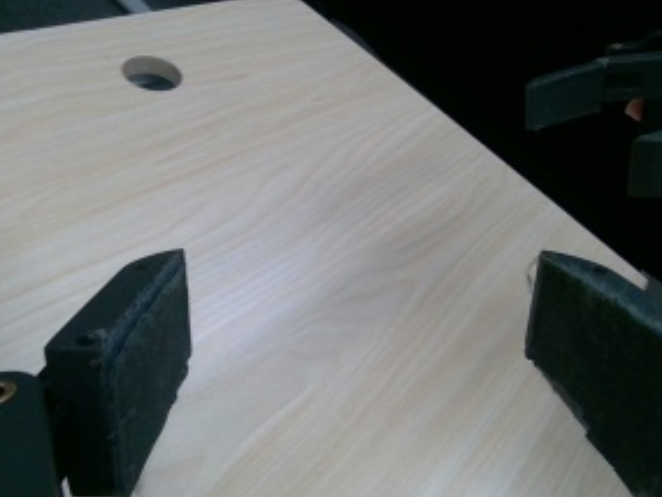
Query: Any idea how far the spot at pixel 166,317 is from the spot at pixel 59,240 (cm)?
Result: About 25.9 cm, straight-line.
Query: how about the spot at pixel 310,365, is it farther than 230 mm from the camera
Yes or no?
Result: yes
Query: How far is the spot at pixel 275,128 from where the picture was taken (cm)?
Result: Around 43.5 cm.
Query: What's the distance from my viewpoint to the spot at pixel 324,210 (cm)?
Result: Close to 39.3 cm.
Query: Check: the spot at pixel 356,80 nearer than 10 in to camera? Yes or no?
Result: no
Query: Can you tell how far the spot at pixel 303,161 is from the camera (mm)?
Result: Roughly 420 mm.
